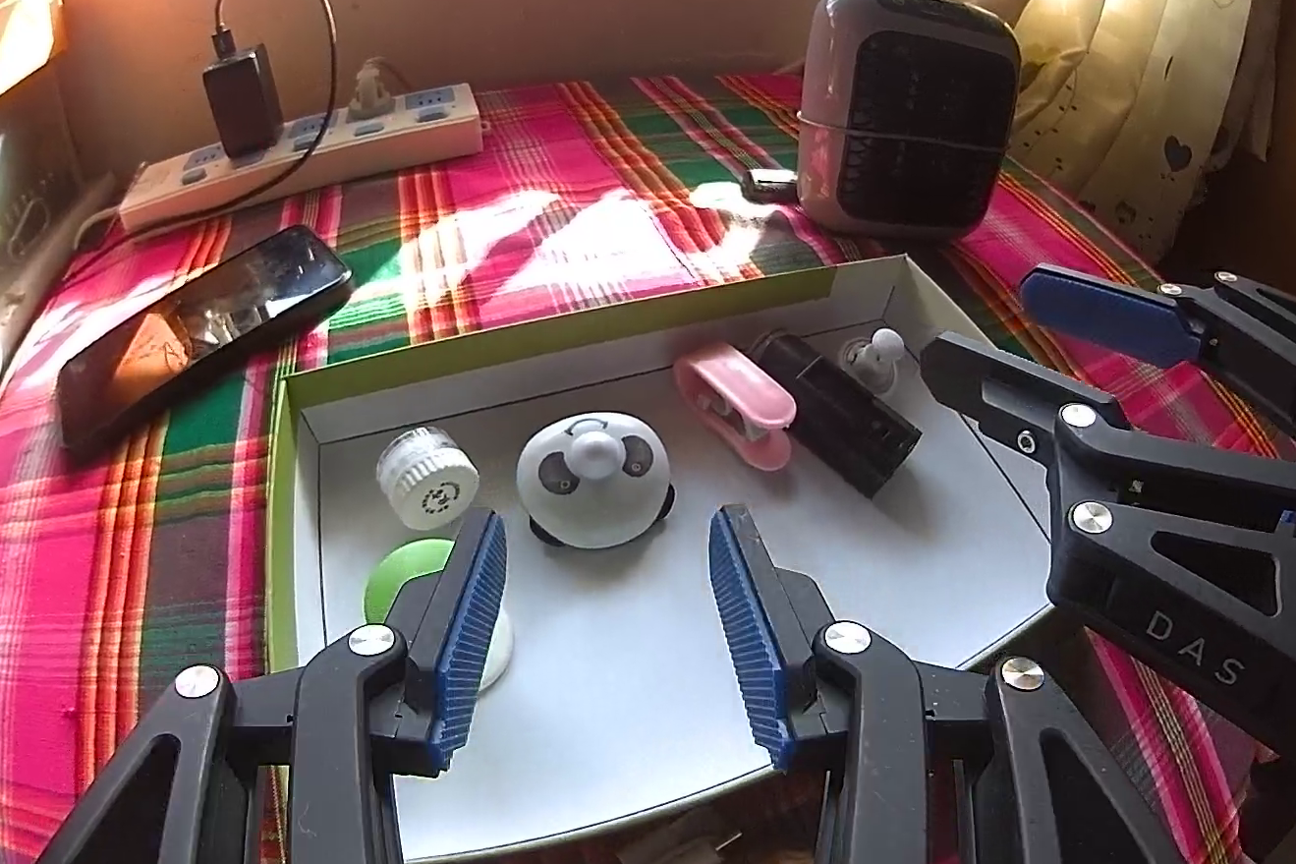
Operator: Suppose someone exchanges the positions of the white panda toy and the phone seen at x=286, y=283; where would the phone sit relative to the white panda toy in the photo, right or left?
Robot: right
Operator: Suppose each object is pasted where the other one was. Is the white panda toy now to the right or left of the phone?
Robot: left
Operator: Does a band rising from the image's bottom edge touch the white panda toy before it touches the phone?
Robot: yes
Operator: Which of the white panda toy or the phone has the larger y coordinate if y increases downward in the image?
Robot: the white panda toy
